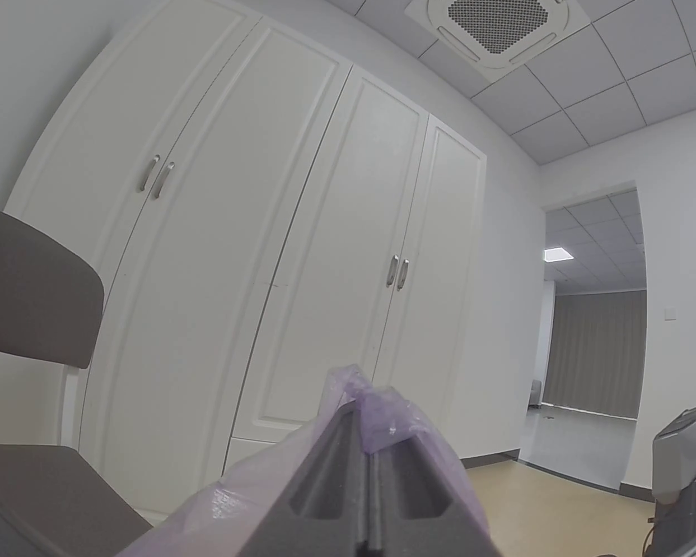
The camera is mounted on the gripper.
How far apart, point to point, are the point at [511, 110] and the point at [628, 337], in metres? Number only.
5.528
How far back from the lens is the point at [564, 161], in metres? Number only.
2.321
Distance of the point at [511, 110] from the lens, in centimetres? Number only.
204.6
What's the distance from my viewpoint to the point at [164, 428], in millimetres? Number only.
647
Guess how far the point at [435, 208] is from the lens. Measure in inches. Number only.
42.9
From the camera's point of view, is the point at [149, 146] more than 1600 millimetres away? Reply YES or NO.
NO
